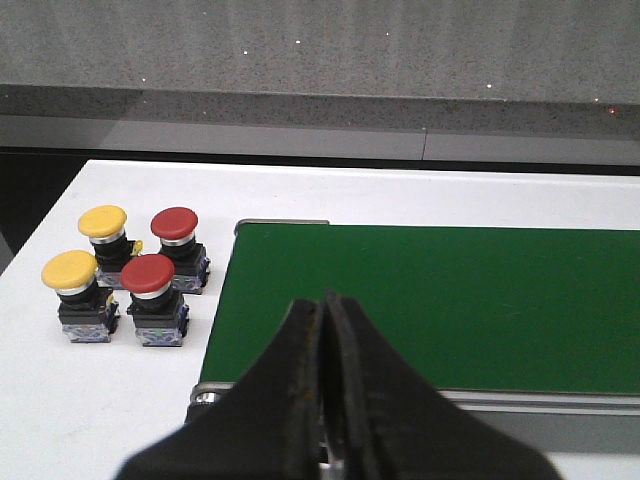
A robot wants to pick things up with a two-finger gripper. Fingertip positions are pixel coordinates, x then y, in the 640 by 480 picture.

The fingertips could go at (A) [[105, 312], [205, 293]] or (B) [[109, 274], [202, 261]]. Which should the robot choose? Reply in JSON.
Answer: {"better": "A", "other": "slips"}

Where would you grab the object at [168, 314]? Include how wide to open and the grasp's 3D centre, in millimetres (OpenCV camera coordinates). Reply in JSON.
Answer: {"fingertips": [[116, 311], [193, 284]], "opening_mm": 59, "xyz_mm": [-128, 62, 382]}

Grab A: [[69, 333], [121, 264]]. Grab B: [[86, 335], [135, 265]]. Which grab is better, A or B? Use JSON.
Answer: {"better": "A", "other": "slips"}

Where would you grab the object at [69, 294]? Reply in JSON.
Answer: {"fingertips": [[44, 292], [117, 295]]}

